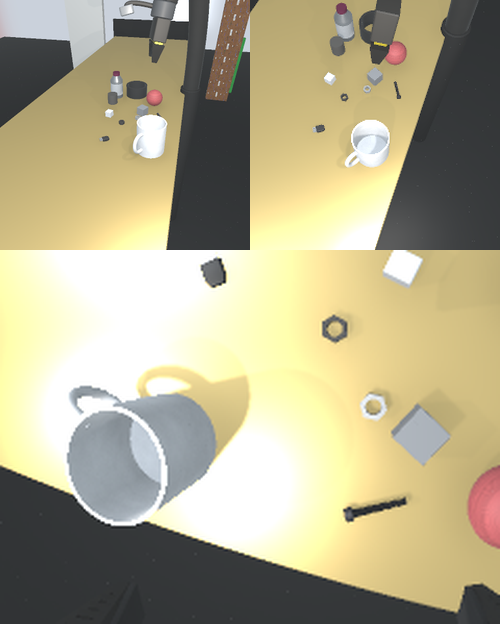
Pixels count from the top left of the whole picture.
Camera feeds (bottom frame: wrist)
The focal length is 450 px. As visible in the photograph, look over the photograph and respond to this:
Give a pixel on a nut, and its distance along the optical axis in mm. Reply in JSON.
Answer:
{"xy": [373, 415], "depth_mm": 339}

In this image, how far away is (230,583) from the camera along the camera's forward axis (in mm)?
1485

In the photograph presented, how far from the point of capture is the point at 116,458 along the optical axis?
1.250 feet

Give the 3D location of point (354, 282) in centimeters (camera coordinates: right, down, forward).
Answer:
(8.1, -12.4, 33.4)

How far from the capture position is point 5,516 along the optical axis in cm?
173.3

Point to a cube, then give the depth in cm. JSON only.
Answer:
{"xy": [419, 434], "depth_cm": 31.1}

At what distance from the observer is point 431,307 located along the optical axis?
0.32m

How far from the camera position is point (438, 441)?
0.31 metres

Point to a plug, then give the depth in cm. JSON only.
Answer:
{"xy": [212, 269], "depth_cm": 35.3}

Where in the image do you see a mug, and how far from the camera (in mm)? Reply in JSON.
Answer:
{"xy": [129, 455], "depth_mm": 401}

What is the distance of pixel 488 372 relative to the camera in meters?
0.32

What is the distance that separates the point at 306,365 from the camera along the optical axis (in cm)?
35.6

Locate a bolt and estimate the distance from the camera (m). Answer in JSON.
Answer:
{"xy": [370, 510], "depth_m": 0.353}

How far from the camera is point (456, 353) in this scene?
32.2cm

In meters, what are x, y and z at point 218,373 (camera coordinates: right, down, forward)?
(-0.027, -0.053, 0.377)
